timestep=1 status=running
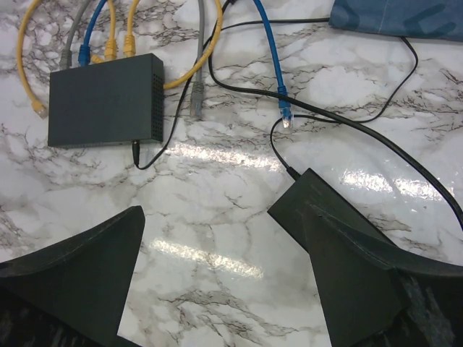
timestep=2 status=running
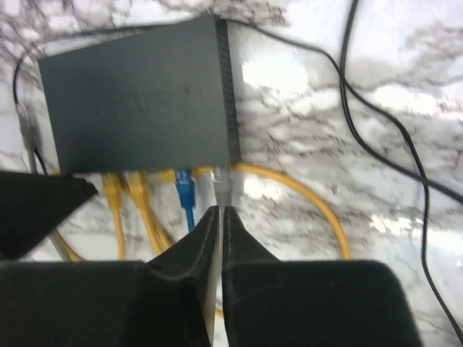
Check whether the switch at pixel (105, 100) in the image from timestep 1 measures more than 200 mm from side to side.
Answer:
No.
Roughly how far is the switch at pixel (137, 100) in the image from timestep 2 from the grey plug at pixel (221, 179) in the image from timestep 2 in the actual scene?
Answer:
83 mm
